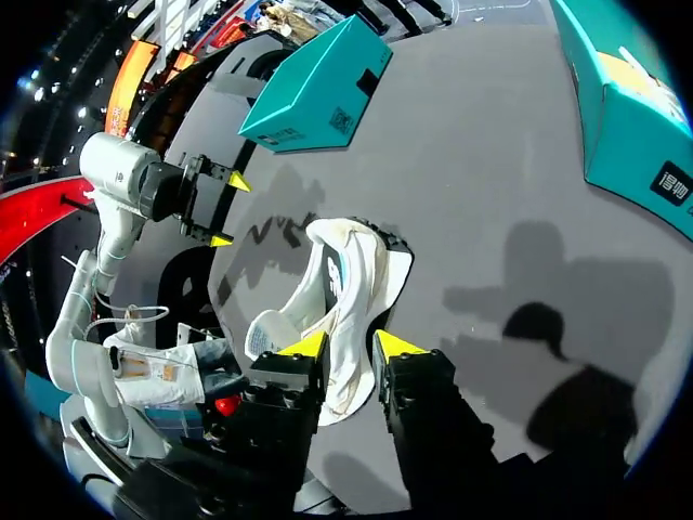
Estimate the true distance between the point at column 391, row 439 and the point at column 292, row 245. Round it.
39 centimeters
Estimate the true distance between the point at column 396, row 207 and the point at column 351, row 320. Round it.
17 centimeters
Estimate the true distance between the point at column 260, row 69 and the point at column 470, row 364. Round it.
302 centimeters
Estimate the camera's range to the point at column 396, row 207. Round it.
31 centimeters
The point at column 470, row 364 — depth? Round it.
20 centimeters
Given 100 centimeters, is the point at column 260, row 69 nearer the camera than that?
nope
Please compare the point at column 391, row 439 and the point at column 292, row 245 and say which is nearer to the camera.
the point at column 391, row 439
How far from the camera would you say the point at column 387, row 232 is? Round it.
31 centimeters
